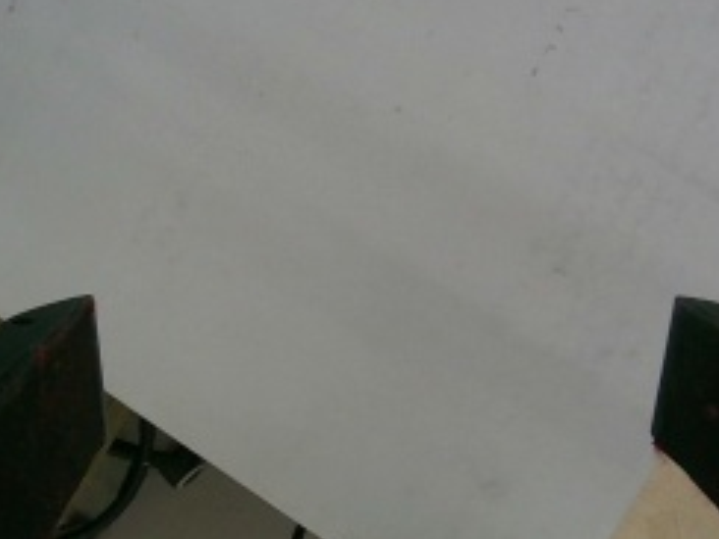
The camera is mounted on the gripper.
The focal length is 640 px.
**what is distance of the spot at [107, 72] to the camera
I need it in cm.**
Roughly 29.4 cm.

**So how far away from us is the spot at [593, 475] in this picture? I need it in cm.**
The spot at [593, 475] sits about 26.5 cm away.

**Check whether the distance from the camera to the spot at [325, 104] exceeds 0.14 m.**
yes

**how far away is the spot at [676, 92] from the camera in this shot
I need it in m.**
It's about 0.273 m away.

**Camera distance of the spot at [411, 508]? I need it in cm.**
Close to 26.9 cm.

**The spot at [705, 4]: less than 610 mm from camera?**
yes

